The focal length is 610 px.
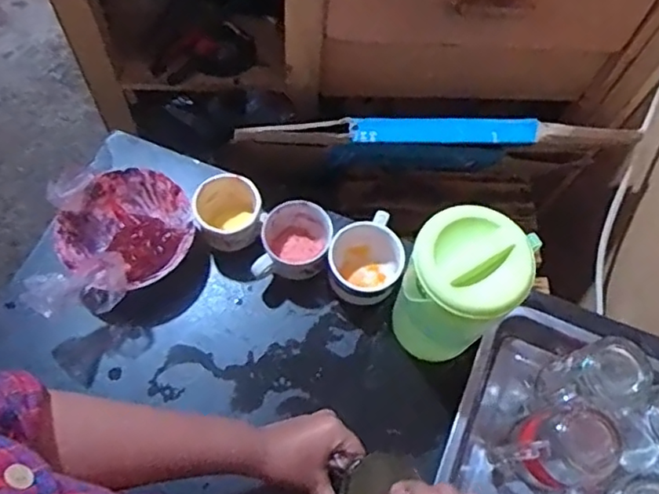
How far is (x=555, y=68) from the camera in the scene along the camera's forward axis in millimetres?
883

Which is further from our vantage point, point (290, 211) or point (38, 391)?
point (290, 211)

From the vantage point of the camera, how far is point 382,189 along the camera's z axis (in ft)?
3.183

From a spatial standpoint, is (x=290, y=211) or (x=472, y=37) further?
(x=472, y=37)

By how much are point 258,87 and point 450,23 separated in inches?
11.05

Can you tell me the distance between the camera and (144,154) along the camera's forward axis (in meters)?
0.836

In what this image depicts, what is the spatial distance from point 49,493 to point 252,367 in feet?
1.430

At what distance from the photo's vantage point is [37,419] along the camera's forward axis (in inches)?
16.90

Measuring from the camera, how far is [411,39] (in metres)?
0.842

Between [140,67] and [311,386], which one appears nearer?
[311,386]

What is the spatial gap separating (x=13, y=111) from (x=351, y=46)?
1369mm

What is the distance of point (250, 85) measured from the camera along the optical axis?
89.3 centimetres

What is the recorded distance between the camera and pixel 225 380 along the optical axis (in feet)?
2.324

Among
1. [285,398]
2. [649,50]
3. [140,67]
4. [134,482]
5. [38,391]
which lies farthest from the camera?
[140,67]

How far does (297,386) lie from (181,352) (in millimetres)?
144

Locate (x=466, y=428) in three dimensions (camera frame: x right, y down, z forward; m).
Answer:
(0.147, 0.195, 0.652)

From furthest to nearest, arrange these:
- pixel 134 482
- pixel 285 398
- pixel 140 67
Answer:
pixel 140 67
pixel 285 398
pixel 134 482

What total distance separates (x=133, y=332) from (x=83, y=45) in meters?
0.404

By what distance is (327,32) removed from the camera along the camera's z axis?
0.831 metres

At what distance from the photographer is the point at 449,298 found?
543 millimetres

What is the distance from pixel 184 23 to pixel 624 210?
2.304ft

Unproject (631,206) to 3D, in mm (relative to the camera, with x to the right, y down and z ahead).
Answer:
(439, -59, 885)

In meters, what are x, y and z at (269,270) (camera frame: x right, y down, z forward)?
(-0.071, 0.028, 0.721)
